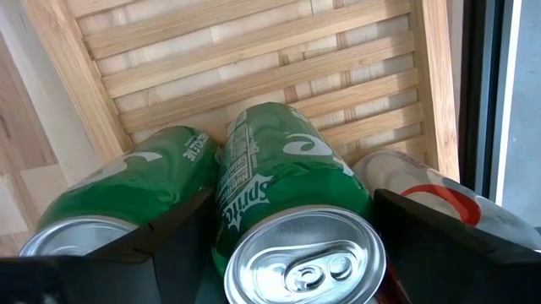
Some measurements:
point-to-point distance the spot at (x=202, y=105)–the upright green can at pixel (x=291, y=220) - 14.3 cm
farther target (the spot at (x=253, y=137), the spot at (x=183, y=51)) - the spot at (x=183, y=51)
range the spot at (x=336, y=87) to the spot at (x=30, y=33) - 20.9 cm
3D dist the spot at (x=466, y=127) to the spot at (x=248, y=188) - 19.9 cm
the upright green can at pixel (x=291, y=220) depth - 8.1 cm
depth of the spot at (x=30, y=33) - 17.7 cm
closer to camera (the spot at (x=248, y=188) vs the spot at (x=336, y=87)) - the spot at (x=248, y=188)
